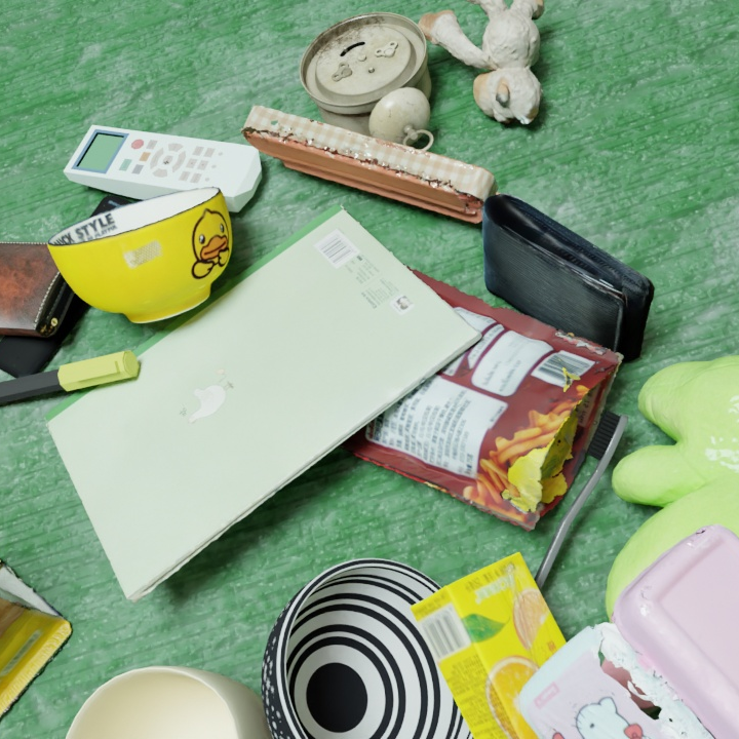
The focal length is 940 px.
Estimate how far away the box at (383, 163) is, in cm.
64.4
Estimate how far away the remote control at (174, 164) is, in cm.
69.7
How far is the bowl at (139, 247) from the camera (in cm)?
63.0
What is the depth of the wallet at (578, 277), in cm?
57.5
